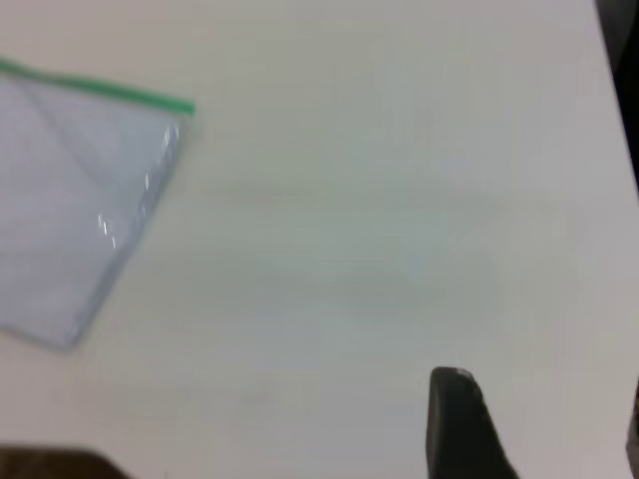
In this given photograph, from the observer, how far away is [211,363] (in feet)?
1.585

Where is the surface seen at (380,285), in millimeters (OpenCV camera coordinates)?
(57, 35, 513)

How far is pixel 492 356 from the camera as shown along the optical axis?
486 millimetres

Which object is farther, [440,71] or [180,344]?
[440,71]

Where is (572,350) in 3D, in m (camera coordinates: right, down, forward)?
(0.206, 0.085, 0.488)

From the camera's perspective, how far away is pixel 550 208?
549mm

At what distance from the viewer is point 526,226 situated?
0.540 metres

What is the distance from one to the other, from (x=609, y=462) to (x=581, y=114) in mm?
326

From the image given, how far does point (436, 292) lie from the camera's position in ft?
1.675

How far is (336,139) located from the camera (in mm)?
583

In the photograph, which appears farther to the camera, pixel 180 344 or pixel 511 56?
pixel 511 56

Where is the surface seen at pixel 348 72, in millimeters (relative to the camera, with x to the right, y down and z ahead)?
(36, -176, 621)

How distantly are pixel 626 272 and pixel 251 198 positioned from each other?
1.084 ft

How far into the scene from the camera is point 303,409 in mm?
467

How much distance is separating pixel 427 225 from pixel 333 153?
0.371 feet

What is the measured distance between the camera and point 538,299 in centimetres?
50.8

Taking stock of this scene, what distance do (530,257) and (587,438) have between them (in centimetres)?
15.1

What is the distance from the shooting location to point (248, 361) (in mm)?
484

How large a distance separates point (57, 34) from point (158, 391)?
402 millimetres

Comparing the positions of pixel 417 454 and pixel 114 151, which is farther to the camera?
pixel 114 151

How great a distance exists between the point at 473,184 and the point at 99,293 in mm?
344
